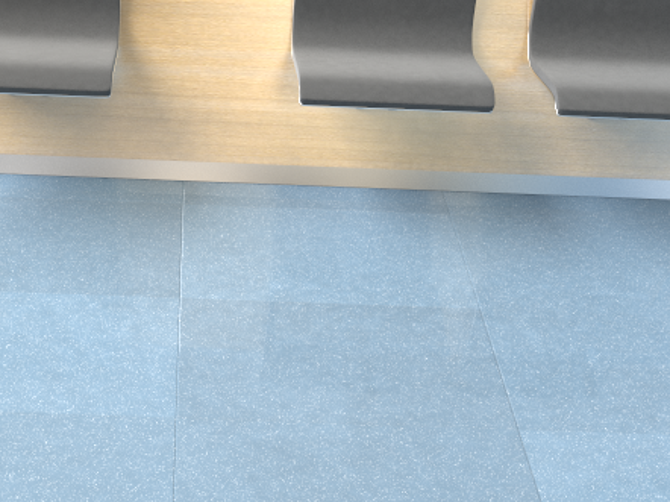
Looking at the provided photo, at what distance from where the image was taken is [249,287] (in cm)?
334

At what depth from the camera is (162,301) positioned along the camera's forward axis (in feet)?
10.6

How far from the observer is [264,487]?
8.73 feet

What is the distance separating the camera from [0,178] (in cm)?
373

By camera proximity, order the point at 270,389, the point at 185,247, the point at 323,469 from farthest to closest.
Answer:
the point at 185,247 → the point at 270,389 → the point at 323,469

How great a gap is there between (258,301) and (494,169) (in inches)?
37.7

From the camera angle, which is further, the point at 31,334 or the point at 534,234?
the point at 534,234

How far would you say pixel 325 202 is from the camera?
377 cm

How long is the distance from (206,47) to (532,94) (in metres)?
0.92

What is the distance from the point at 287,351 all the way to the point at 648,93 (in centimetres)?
118

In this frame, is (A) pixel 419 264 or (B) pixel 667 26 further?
(B) pixel 667 26

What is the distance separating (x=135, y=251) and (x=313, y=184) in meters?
0.63

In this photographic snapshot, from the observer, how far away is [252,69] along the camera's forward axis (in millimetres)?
3786

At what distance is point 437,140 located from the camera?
3875 millimetres

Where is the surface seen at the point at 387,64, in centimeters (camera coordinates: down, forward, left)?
(-49, 362, -13)

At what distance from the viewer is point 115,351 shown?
3035mm

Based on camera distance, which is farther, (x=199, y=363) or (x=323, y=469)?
(x=199, y=363)

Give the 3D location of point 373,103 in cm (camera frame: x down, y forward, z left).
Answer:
(-36, 344, -9)

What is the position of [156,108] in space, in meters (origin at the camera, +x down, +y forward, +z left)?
(-0.40, 3.77, 0.50)

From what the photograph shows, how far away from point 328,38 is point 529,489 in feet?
4.97

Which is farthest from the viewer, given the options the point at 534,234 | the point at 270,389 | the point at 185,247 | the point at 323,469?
the point at 534,234

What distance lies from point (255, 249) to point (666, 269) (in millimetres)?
1073

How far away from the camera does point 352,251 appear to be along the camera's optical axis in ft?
11.6
